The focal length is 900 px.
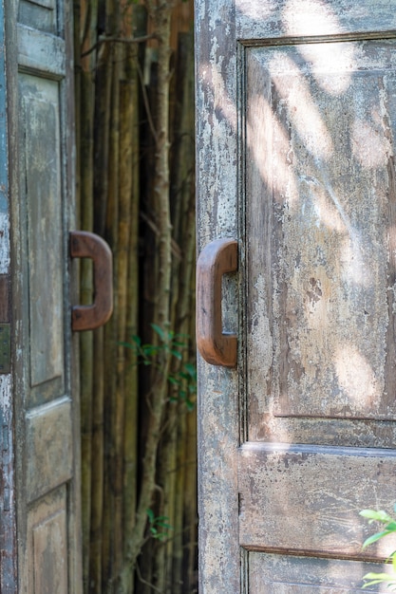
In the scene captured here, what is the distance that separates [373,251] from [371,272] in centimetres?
4

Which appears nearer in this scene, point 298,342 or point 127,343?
point 298,342

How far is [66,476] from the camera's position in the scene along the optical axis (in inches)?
96.0

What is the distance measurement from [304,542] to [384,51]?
0.95 metres

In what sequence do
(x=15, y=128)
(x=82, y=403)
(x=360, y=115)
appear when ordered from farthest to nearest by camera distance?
(x=82, y=403), (x=15, y=128), (x=360, y=115)

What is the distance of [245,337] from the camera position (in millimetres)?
1766

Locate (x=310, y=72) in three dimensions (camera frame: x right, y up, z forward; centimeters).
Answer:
(21, 42, 169)

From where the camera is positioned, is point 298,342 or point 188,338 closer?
point 298,342

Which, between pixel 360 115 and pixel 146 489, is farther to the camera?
pixel 146 489

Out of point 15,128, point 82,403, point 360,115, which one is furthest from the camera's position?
point 82,403

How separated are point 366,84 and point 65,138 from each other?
100cm

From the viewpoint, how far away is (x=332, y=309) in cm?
172

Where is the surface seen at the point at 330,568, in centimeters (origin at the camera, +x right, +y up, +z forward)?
(26, -53, 175)

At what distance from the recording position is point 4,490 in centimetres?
213

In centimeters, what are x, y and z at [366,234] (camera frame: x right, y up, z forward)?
(32, 12, 169)

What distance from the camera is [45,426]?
2.30m

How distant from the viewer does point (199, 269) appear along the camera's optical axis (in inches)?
65.2

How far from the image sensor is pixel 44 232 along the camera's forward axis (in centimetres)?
230

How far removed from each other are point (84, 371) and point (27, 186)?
1.05 metres

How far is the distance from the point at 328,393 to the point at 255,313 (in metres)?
0.21

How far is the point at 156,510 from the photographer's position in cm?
348

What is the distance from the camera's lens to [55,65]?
2.34 meters

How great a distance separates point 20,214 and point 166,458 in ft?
4.95
